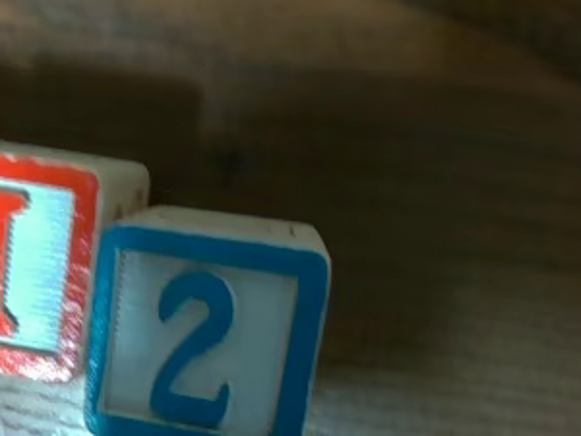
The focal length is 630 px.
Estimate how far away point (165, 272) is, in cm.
7.9
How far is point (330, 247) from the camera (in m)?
0.10
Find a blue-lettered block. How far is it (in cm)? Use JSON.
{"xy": [212, 285], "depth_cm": 7.9}
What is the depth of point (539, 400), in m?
0.10
